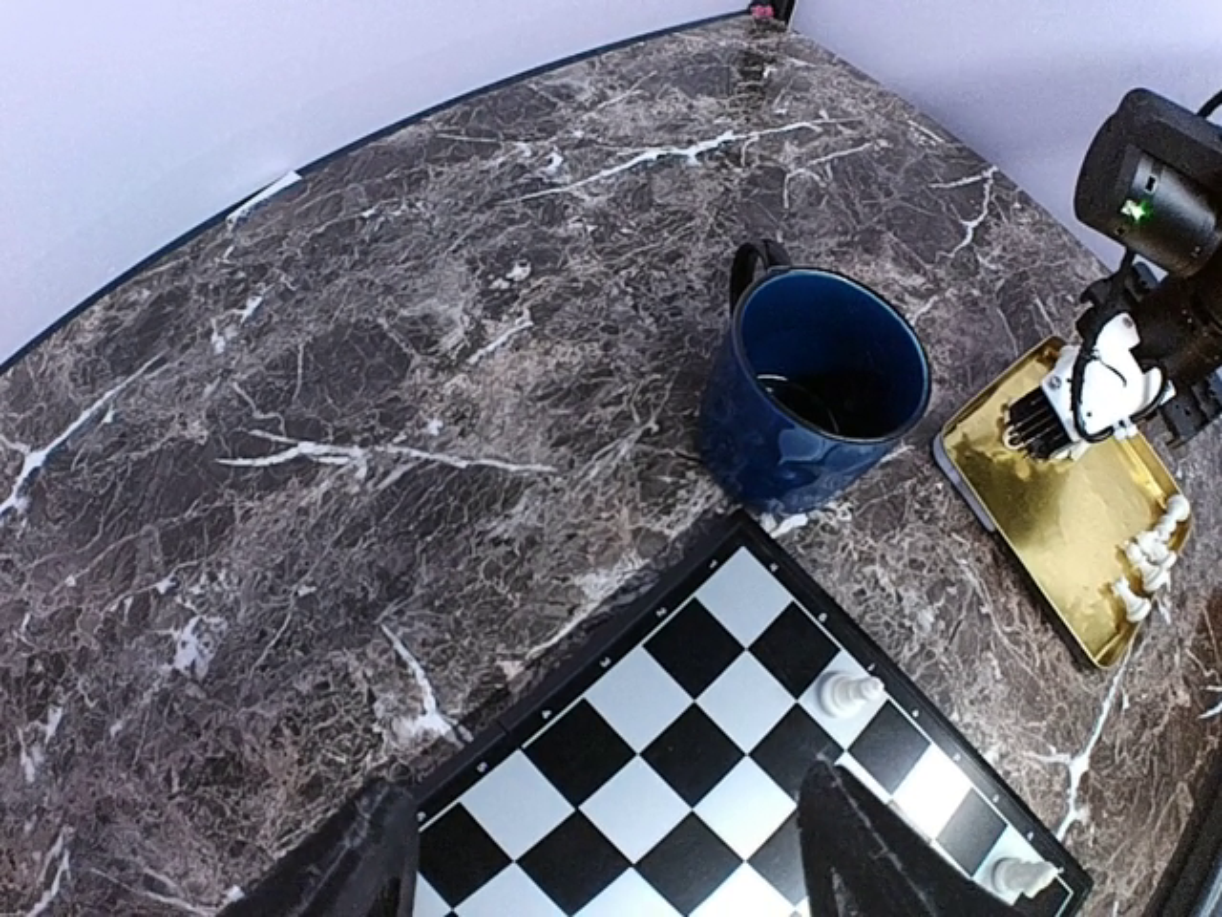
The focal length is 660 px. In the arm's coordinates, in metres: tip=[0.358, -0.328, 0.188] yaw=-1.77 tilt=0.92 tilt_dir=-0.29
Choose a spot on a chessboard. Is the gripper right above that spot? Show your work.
Chessboard: pixel (634, 788)
Where the gripper would land: (560, 795)
Gap right in the picture ~ 0.029 m
Gap up in the picture ~ 0.003 m
Picture right, in the arm's axes = (cos(yaw), sin(yaw)) = (cos(-1.77), sin(-1.77)) = (-0.198, -0.980)
Picture up, in the arm's axes = (-sin(yaw), cos(yaw)) = (0.980, -0.198)
Move = gap right * picture right + gap up * picture up = 0.029 * (-0.198, -0.980) + 0.003 * (0.980, -0.198) = (-0.003, -0.029) m
Target = tip + move = (0.358, -0.328) + (-0.003, -0.029) = (0.355, -0.357) m
Distance to move = sqrt((-0.003)**2 + (-0.029)**2) = 0.029 m
Lined up (within 0.02 m)? 0.029 >= 0.02, so no
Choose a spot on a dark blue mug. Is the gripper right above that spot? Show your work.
Dark blue mug: pixel (821, 371)
Where the gripper would land: (560, 795)
Gap right in the picture ~ 0.129 m
Gap up in the picture ~ 0.193 m
Picture right, in the arm's axes = (cos(yaw), sin(yaw)) = (cos(-1.77), sin(-1.77)) = (-0.198, -0.980)
Picture up, in the arm's axes = (-sin(yaw), cos(yaw)) = (0.980, -0.198)
Move = gap right * picture right + gap up * picture up = 0.129 * (-0.198, -0.980) + 0.193 * (0.980, -0.198) = (0.164, -0.165) m
Target = tip + move = (0.358, -0.328) + (0.164, -0.165) = (0.522, -0.493) m
Distance to move = sqrt(0.164**2 + (-0.165)**2) = 0.233 m
Lined up (within 0.02 m)? 0.233 >= 0.02, so no
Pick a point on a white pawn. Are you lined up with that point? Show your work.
White pawn: pixel (842, 692)
Where the gripper would land: (560, 795)
Gap right in the picture ~ 0.116 m
Gap up in the picture ~ 0.037 m
Picture right, in the arm's axes = (cos(yaw), sin(yaw)) = (cos(-1.77), sin(-1.77)) = (-0.198, -0.980)
Picture up, in the arm's axes = (-sin(yaw), cos(yaw)) = (0.980, -0.198)
Move = gap right * picture right + gap up * picture up = 0.116 * (-0.198, -0.980) + 0.037 * (0.980, -0.198) = (0.013, -0.121) m
Target = tip + move = (0.358, -0.328) + (0.013, -0.121) = (0.371, -0.449) m
Distance to move = sqrt(0.013**2 + (-0.121)**2) = 0.122 m
Lined up (within 0.02 m)? 0.122 >= 0.02, so no
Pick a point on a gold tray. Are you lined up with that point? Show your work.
Gold tray: pixel (1066, 516)
Where the gripper would land: (560, 795)
Gap right in the picture ~ 0.301 m
Gap up in the picture ~ 0.125 m
Picture right, in the arm's axes = (cos(yaw), sin(yaw)) = (cos(-1.77), sin(-1.77)) = (-0.198, -0.980)
Picture up, in the arm's axes = (-sin(yaw), cos(yaw)) = (0.980, -0.198)
Move = gap right * picture right + gap up * picture up = 0.301 * (-0.198, -0.980) + 0.125 * (0.980, -0.198) = (0.063, -0.320) m
Target = tip + move = (0.358, -0.328) + (0.063, -0.320) = (0.421, -0.648) m
Distance to move = sqrt(0.063**2 + (-0.320)**2) = 0.326 m
Lined up (within 0.02 m)? 0.326 >= 0.02, so no
